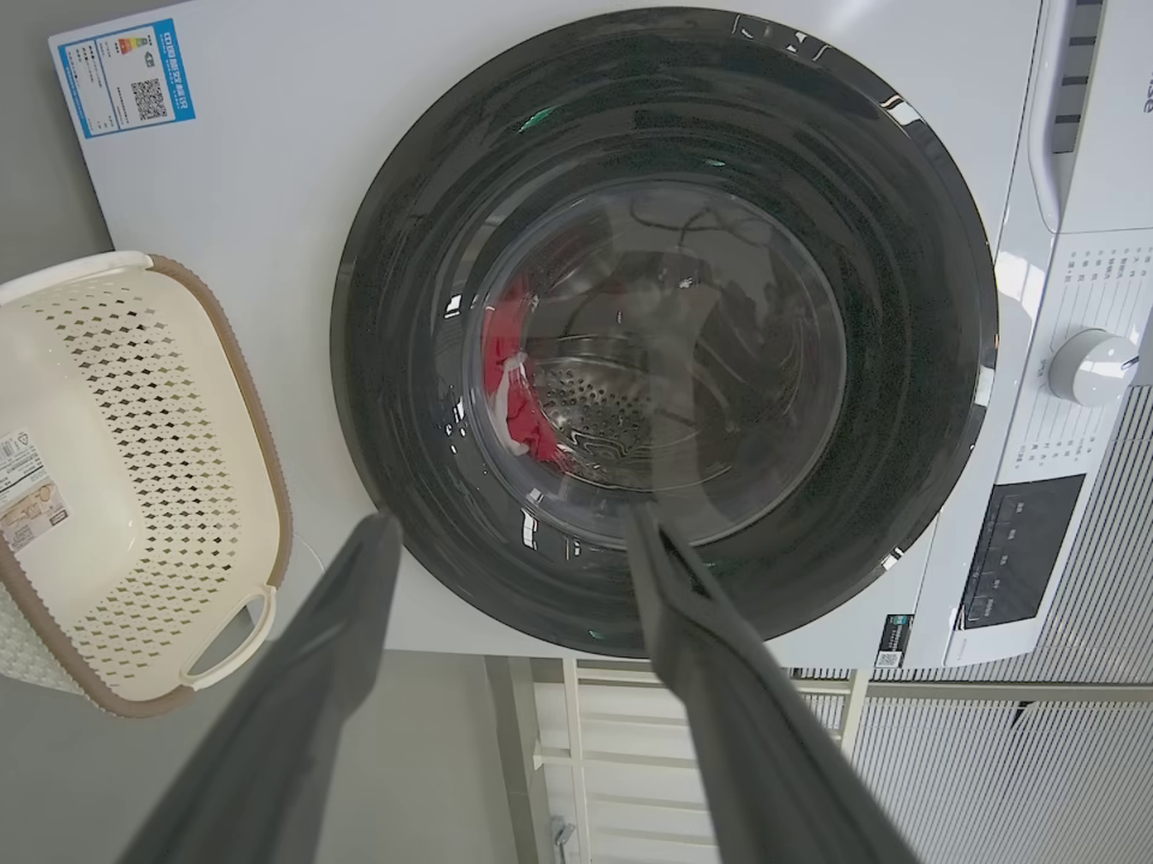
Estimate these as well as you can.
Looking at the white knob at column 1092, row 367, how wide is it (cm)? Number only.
5.3
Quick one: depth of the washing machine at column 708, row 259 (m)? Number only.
0.422
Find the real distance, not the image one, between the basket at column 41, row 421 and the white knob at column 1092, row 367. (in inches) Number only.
29.1
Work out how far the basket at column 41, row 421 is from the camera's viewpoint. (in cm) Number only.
43.0
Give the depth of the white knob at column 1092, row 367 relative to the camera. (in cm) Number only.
37.8
